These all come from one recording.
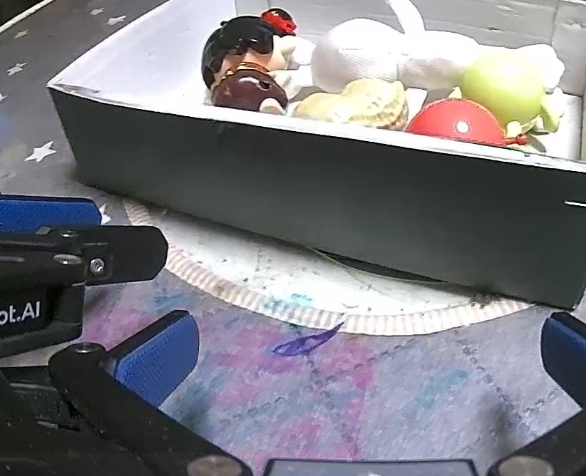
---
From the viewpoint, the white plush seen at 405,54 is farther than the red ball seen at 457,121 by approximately 7 cm.
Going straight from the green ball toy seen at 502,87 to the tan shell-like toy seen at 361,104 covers 7 cm.
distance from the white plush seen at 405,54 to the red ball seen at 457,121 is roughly 9 cm
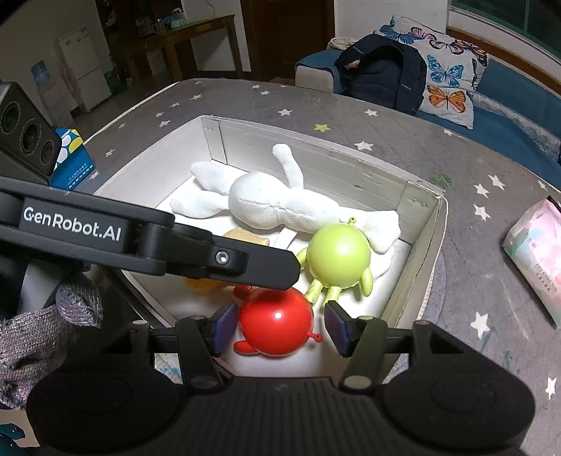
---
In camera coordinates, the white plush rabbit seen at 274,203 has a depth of 22 cm.
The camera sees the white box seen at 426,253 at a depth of 16 cm.
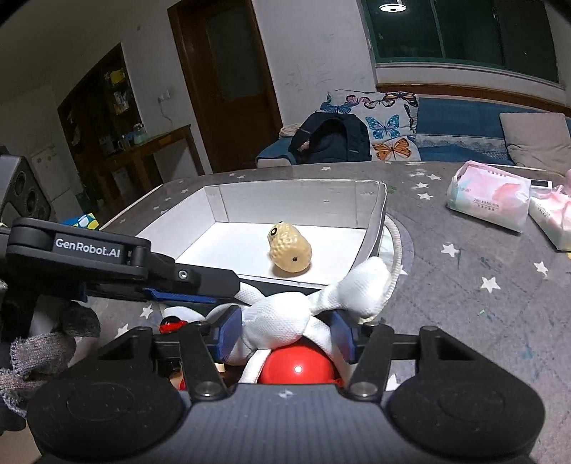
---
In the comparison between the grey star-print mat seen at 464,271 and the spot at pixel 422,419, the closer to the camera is the spot at pixel 422,419.
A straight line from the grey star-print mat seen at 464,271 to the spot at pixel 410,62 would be 235 cm long.
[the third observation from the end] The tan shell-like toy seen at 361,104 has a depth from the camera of 26 cm.
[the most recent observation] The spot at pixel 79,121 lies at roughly 288 cm from the camera.
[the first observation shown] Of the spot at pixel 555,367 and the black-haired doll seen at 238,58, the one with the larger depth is the black-haired doll seen at 238,58.
